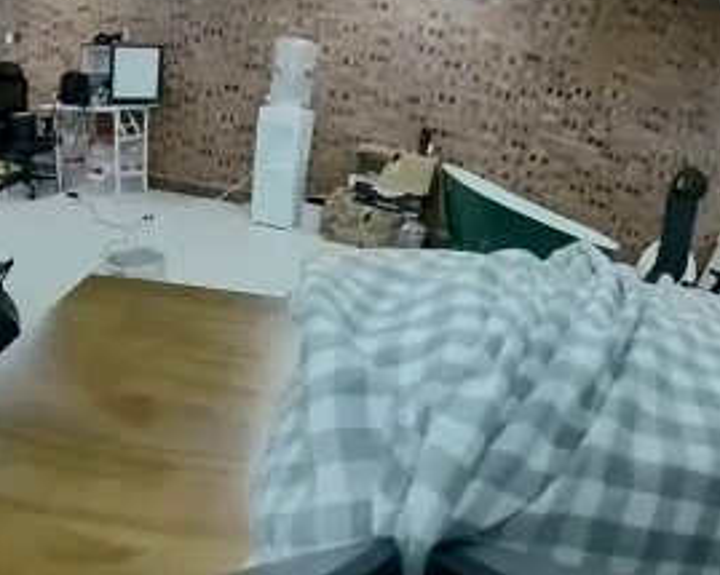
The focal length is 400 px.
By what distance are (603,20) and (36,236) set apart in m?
3.838

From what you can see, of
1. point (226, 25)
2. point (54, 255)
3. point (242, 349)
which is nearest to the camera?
point (242, 349)

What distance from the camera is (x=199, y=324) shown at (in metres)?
0.451

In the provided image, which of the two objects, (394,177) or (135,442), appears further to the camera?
(394,177)

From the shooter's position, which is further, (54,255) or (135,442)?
(54,255)

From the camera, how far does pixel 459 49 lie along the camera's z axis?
2.515 meters

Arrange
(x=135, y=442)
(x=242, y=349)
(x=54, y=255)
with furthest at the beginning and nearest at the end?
(x=54, y=255) > (x=242, y=349) > (x=135, y=442)

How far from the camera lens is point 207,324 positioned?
0.454 metres

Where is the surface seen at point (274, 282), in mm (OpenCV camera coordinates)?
(-444, -32, 2115)

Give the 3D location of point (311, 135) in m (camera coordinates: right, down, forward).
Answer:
(-0.337, -1.048, 2.767)

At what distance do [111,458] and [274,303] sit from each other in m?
0.286

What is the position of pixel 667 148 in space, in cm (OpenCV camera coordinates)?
(214.2, -106.5, 239.7)

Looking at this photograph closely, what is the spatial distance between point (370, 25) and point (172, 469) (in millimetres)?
2998

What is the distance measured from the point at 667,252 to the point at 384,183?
66.68 inches

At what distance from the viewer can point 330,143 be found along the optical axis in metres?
2.923

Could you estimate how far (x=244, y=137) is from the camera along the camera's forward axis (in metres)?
3.029

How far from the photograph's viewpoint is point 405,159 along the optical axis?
2532 mm

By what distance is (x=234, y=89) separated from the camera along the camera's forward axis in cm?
290.8

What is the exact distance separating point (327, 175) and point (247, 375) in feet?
9.116

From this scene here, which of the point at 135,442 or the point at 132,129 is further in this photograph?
the point at 132,129

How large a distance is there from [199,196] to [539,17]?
2787 mm

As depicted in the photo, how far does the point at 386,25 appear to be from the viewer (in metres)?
2.553

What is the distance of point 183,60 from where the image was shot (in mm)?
2887
